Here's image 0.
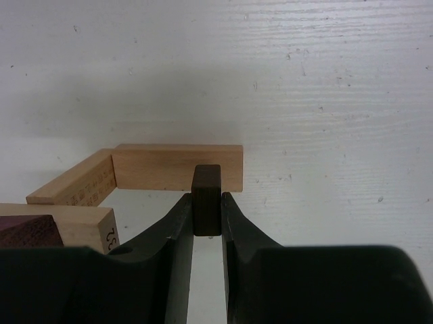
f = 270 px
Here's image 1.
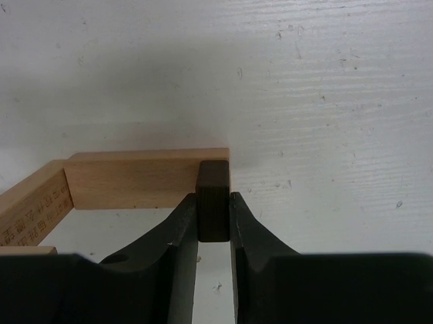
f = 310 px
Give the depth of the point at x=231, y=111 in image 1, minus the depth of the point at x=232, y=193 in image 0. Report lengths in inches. -1.5 inches
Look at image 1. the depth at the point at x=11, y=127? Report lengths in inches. Approximately 6.8 inches
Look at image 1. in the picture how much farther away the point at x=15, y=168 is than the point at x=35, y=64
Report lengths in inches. Approximately 0.9 inches
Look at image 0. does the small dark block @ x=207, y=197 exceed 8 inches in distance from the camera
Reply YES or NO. NO
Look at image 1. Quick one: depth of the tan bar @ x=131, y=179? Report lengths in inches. Approximately 6.5 inches
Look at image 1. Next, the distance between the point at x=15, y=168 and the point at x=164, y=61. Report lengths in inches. Approximately 4.4 inches
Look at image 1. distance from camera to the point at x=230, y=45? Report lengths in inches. Approximately 5.9 inches
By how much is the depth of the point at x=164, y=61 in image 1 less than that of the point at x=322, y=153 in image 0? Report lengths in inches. 1.1 inches
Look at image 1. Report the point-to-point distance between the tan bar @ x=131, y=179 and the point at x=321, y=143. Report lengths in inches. Approximately 4.2 inches
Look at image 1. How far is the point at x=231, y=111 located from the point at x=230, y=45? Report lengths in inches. Approximately 1.3 inches
